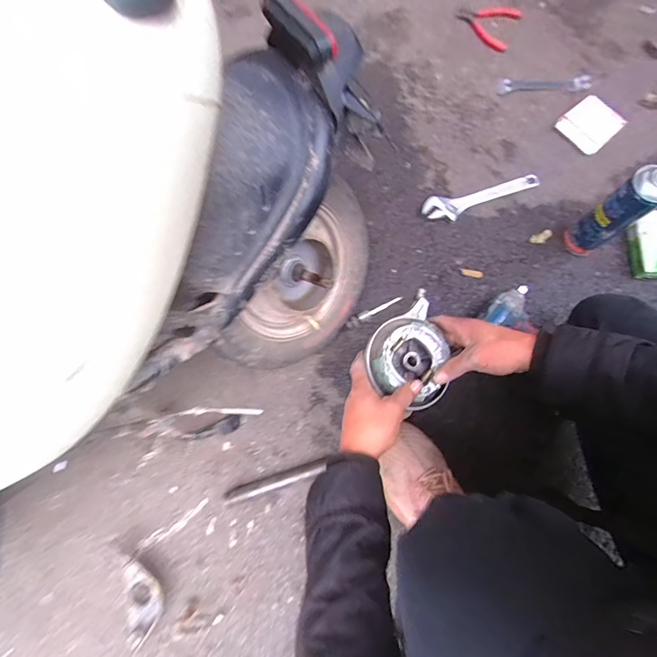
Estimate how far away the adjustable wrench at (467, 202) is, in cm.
79.3
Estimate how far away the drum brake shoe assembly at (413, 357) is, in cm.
53.5
